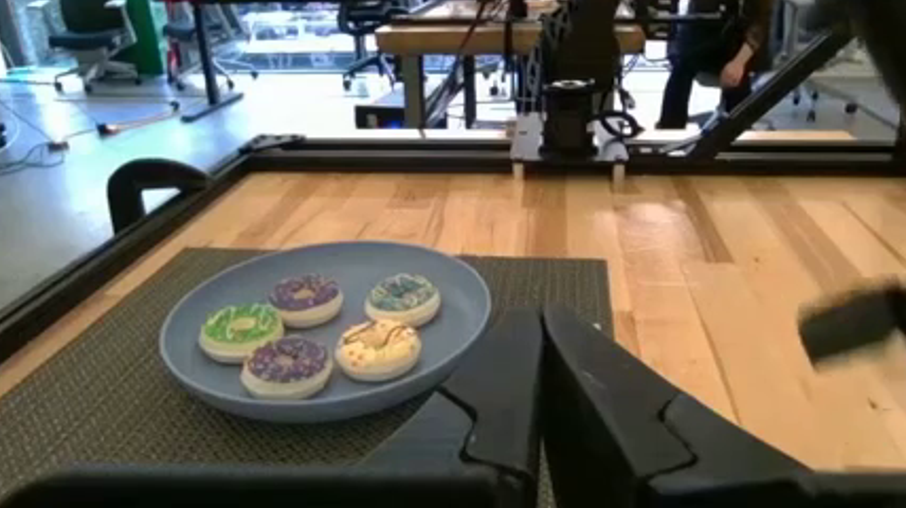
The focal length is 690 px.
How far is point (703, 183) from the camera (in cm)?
71.6
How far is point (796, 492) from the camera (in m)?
0.036
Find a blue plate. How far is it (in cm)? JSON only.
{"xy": [360, 263], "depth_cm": 50.9}
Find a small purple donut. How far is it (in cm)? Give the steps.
Pixel: (303, 291)
Edge pixels: (269, 299), (338, 286)
Size in pixels = sqrt((338 - 269)^2 + (299 - 286)^2) = 70 px
Physical size ≈ 4.6 cm
Distance from the camera = focal length * physical size / size in pixels = 690 * 4.6 / 70 = 45.3 cm
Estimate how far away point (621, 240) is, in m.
0.583
